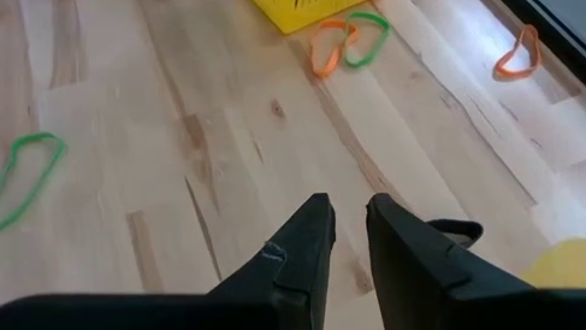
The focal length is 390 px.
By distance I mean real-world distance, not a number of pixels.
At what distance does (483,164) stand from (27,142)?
34.5 centimetres

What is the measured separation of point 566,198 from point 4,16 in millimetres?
499

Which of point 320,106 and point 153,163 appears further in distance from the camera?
point 320,106

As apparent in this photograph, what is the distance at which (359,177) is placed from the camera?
11.46 inches

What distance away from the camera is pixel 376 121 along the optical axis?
31.6 cm

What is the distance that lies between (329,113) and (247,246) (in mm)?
124

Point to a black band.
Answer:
[454, 229]

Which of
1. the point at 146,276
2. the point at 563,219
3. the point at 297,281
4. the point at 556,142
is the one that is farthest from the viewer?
the point at 556,142

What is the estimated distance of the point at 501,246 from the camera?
0.268 m

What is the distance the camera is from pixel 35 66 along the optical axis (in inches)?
13.03

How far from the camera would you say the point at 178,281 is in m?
0.253

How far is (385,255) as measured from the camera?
0.087m

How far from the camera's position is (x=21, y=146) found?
0.967 feet

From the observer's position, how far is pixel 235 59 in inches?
13.46

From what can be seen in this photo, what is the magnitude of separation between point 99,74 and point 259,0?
0.153 meters

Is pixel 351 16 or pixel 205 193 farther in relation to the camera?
pixel 351 16

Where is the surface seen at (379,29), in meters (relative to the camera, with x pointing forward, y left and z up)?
(0.367, -0.084, 0.131)

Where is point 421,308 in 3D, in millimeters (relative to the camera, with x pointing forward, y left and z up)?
(69, -23, -25)
